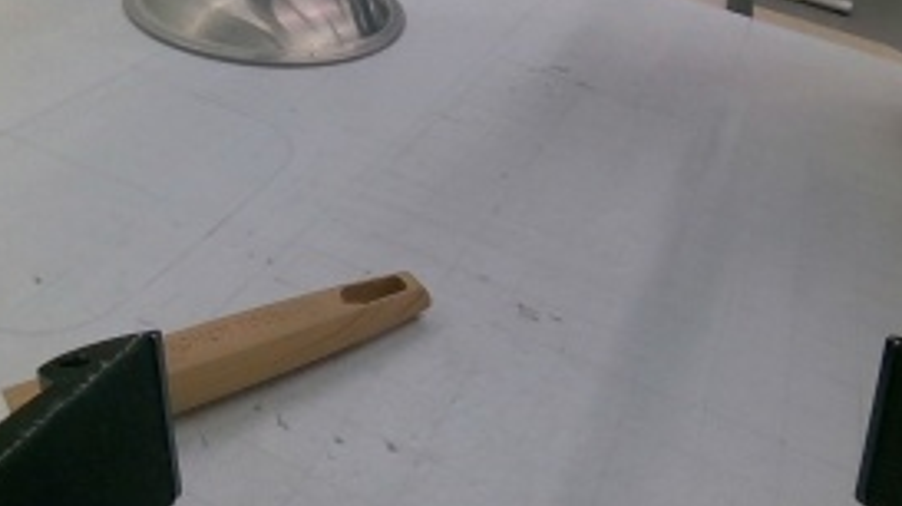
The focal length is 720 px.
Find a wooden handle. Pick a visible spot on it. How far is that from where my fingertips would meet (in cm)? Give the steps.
Where the fingertips would meet: at (507, 371), depth ≈ 11.4 cm
Wooden handle: at (249, 348), depth ≈ 19.4 cm
Ahead = object depth - fingertip depth = 19.4 - 11.4 = 8.0 cm
Right of the fingertips ≈ -6.3 cm
Down from the fingertips ≈ -0.1 cm
Total distance = √(ahead² + right² + down²) = √(8.0² + (-6.3)² + (-0.1)²) = 10.2 cm
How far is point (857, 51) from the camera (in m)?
0.50
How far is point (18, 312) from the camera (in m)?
0.21
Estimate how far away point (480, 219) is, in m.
0.28
